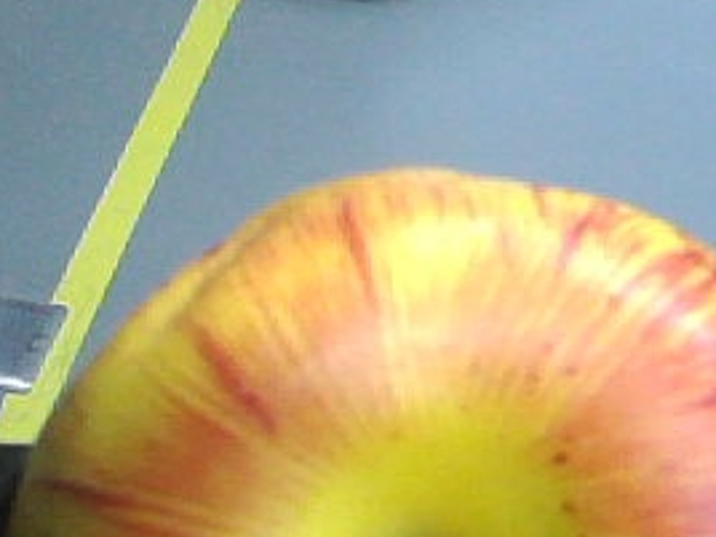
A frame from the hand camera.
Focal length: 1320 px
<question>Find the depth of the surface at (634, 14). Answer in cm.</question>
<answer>179.0 cm</answer>
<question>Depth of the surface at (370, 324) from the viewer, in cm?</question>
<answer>10.4 cm</answer>
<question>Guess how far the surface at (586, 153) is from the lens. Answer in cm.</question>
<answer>163.4 cm</answer>
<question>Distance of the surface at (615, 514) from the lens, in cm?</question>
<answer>9.7 cm</answer>
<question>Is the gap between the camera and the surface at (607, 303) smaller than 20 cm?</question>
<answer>yes</answer>
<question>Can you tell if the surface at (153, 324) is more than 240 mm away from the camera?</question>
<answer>no</answer>
